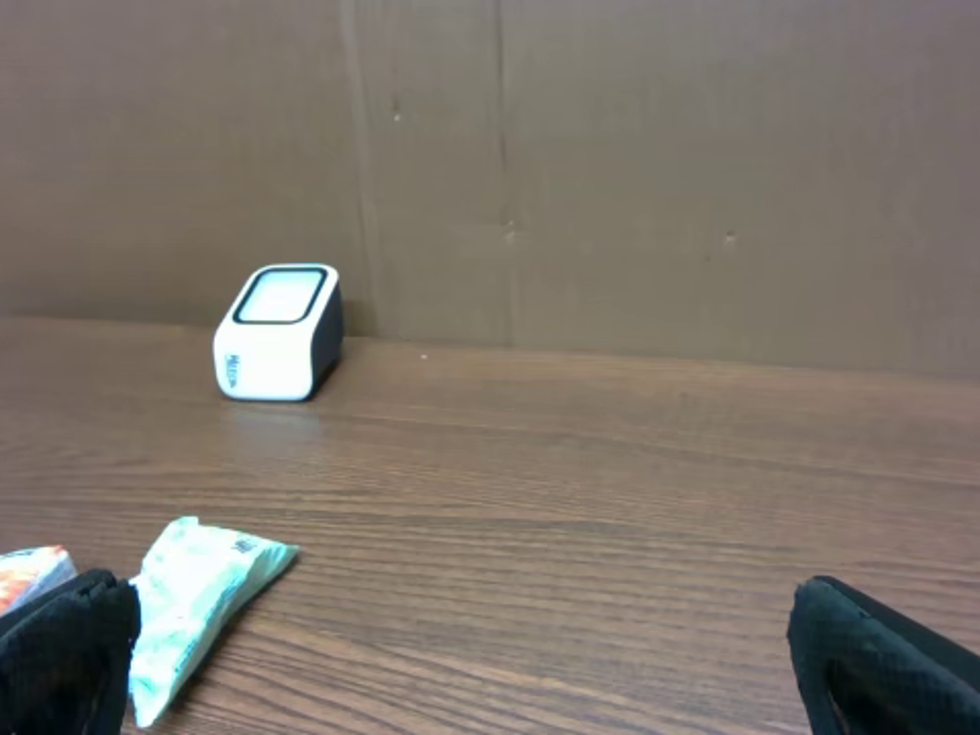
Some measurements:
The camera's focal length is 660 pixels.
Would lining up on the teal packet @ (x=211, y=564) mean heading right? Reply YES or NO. NO.
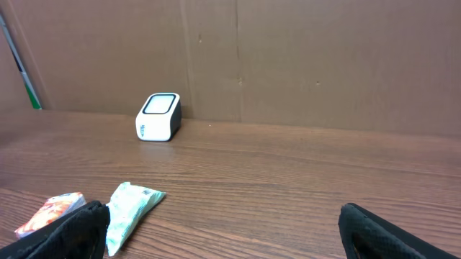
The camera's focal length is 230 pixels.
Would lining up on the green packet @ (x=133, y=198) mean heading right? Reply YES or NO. NO.
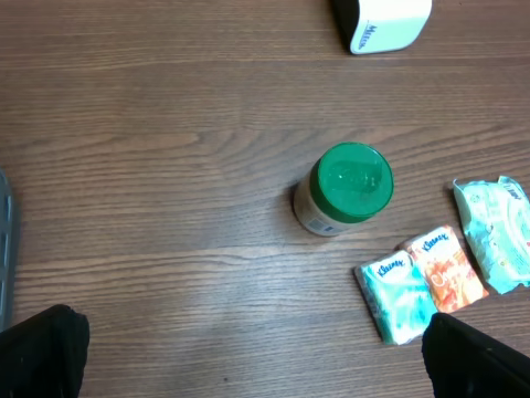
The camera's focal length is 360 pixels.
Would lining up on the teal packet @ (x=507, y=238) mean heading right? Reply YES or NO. YES.
